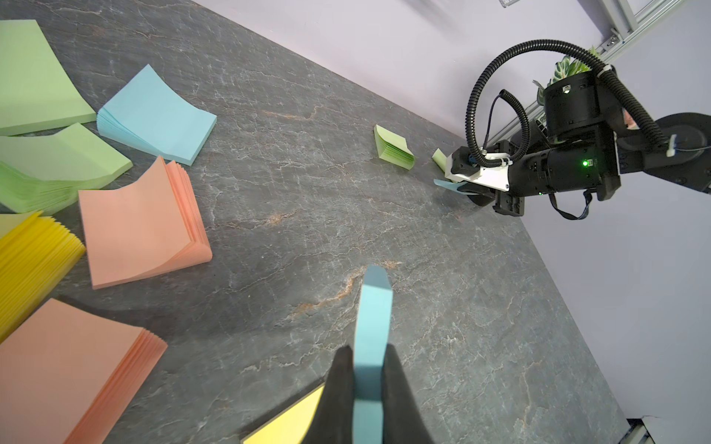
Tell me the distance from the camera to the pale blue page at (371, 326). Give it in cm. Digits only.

8.1

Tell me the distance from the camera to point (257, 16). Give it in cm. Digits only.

45.4

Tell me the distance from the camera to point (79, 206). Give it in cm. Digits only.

20.1

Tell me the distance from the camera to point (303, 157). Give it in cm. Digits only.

35.9

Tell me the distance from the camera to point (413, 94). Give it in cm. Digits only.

63.9

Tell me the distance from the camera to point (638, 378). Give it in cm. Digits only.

51.1

